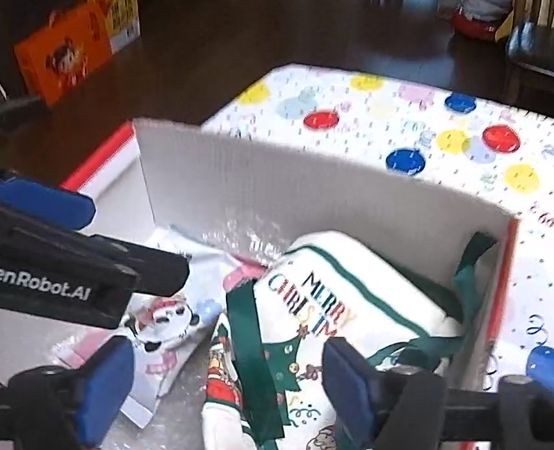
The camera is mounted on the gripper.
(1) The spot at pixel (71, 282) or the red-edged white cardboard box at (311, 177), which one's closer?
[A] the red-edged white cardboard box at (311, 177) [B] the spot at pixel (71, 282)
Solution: [B]
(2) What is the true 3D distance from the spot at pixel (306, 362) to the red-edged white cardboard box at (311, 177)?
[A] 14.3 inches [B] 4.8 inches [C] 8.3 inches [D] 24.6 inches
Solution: [B]
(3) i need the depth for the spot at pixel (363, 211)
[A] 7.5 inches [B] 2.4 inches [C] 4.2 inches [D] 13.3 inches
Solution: [D]
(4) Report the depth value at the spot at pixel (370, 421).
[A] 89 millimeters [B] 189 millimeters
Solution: [A]
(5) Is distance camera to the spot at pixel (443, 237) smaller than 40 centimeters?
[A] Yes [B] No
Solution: [A]
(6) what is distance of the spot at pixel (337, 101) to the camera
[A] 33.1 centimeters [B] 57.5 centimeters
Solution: [B]
